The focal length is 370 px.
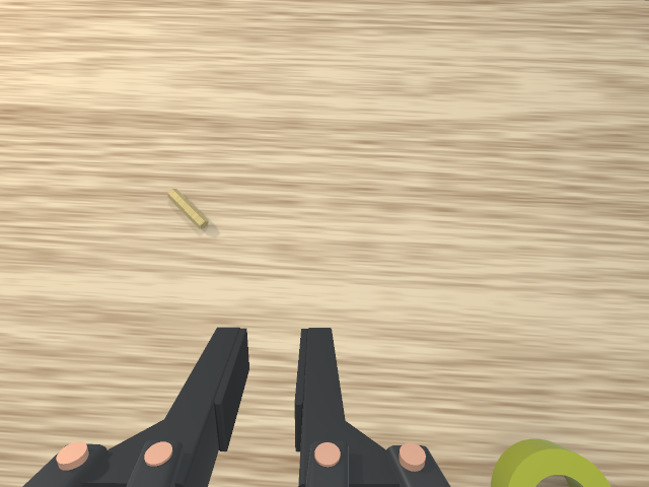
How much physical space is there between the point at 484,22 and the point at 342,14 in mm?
107

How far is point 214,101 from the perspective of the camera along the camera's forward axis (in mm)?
268

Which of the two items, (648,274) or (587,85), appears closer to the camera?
(648,274)

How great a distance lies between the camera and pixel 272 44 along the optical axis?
279mm

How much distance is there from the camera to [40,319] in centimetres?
23.4

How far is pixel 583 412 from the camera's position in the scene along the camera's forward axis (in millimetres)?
215

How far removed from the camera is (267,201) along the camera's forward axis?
250 millimetres

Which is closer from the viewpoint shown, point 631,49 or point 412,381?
point 412,381

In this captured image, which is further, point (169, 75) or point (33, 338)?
point (169, 75)

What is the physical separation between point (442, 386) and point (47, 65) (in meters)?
0.357

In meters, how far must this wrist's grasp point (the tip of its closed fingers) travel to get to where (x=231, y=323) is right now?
0.129

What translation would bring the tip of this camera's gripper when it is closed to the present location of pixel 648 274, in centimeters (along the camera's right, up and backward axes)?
(21.8, 1.2, -12.2)

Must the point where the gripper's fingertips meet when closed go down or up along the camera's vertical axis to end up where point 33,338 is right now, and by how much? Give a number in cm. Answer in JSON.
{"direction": "down", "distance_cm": 2.7}

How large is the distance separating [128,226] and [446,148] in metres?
0.221

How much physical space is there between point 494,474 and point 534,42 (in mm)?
292

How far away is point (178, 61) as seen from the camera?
0.277m

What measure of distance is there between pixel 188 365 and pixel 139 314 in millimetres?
45

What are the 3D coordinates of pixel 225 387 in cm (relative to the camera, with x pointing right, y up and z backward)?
(-2.3, -3.3, -8.5)

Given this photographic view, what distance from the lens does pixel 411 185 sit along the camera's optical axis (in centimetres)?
25.0

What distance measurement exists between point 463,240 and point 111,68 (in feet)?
0.927

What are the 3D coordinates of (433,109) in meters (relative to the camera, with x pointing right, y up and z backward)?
(0.077, 0.095, -0.264)

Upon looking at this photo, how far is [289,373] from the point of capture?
0.223 m

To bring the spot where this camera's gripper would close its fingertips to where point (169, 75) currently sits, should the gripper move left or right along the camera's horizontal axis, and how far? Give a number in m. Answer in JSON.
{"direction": "left", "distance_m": 0.099}

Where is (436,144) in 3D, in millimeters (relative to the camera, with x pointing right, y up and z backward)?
(77, 68, -257)

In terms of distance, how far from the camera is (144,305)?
234mm
